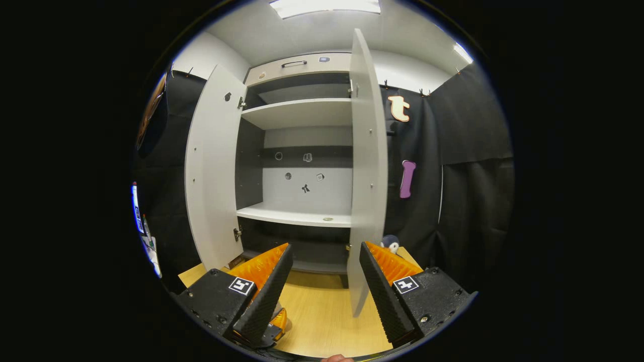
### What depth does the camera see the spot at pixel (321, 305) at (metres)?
0.381 m

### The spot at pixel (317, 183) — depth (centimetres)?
77.8 cm

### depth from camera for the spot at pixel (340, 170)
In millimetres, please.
751 mm

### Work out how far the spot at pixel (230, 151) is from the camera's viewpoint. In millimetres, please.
494 mm

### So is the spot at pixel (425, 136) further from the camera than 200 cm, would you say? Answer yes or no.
no

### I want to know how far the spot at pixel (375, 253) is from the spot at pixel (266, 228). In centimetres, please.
81.2 cm

